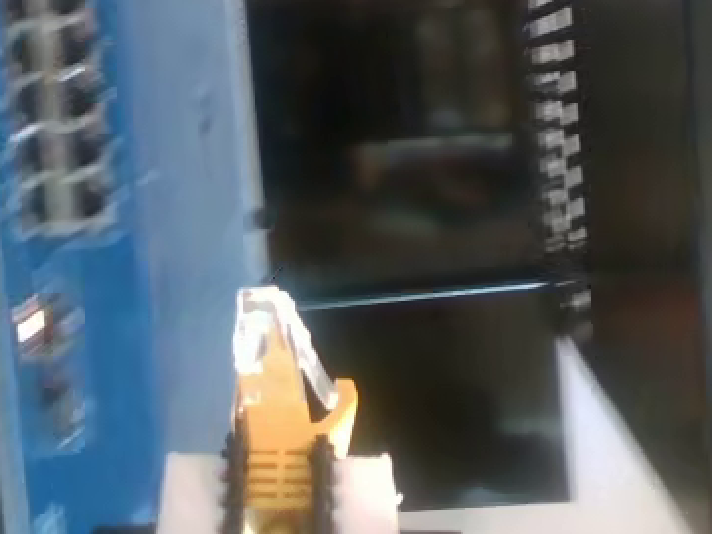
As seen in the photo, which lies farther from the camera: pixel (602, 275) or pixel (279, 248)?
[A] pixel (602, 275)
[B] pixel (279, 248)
B
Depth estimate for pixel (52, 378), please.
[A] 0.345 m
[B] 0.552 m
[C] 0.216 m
A
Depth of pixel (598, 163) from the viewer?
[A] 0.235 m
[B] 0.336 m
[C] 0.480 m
C
